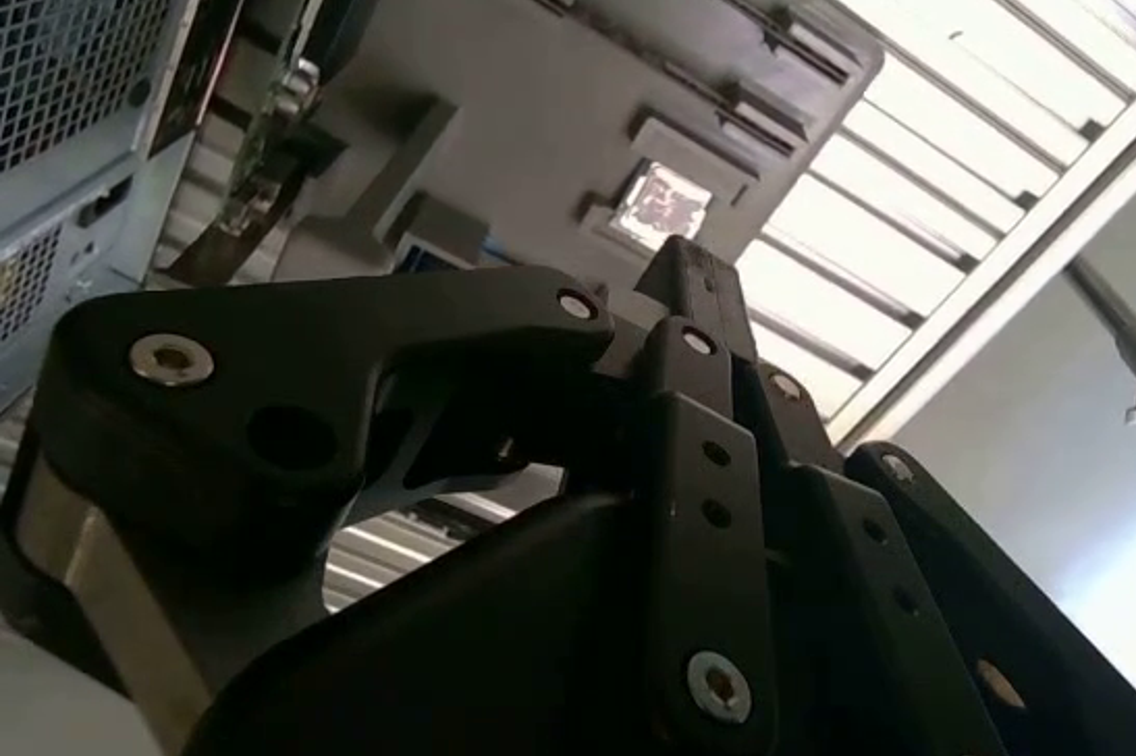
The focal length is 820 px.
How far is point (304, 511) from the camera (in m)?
0.067
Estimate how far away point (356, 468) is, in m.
0.071
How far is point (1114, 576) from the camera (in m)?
1.077
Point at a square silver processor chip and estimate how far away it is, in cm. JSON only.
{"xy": [667, 204], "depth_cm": 36.5}
